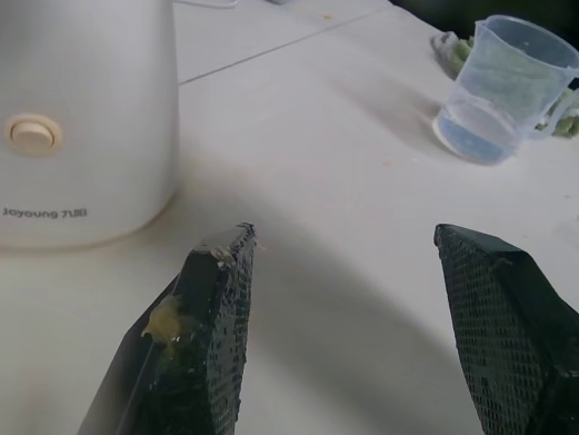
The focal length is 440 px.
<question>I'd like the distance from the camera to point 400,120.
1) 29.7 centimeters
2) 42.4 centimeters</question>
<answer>2) 42.4 centimeters</answer>
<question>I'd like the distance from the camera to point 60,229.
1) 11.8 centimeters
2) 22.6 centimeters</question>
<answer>2) 22.6 centimeters</answer>
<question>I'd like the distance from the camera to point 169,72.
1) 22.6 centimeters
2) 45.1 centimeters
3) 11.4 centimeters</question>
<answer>1) 22.6 centimeters</answer>
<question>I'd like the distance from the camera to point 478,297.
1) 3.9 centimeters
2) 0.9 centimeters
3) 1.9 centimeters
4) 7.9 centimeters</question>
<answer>4) 7.9 centimeters</answer>
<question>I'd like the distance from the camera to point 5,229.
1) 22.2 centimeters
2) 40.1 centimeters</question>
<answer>1) 22.2 centimeters</answer>
